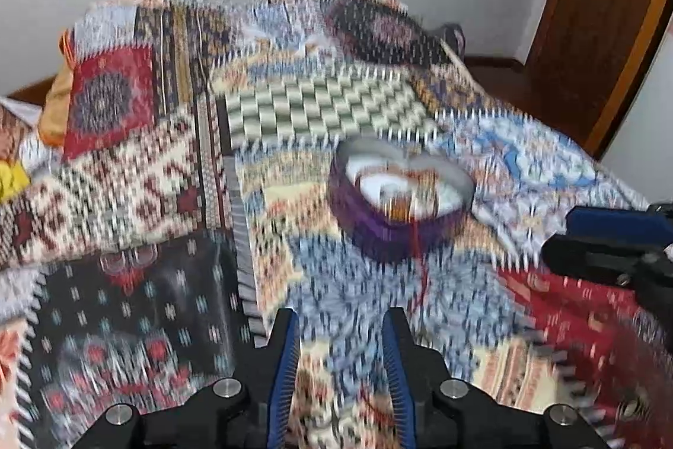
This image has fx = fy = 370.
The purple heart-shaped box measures 3.5 inches across.
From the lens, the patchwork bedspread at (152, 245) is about 8.3 inches away.
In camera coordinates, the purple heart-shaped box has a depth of 7.9 inches.
